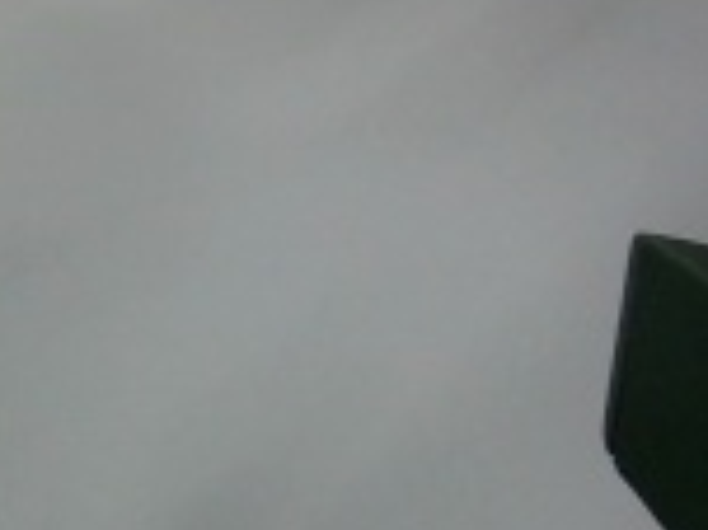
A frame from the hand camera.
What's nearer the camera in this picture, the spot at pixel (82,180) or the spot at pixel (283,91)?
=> The spot at pixel (82,180).
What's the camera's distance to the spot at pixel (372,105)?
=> 0.270 metres.
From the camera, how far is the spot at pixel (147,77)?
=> 0.261 metres.
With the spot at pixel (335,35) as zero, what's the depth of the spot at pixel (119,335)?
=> -0.081 metres.
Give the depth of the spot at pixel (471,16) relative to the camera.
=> 0.305 metres.
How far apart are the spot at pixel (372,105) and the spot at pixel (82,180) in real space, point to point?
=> 0.081 metres.
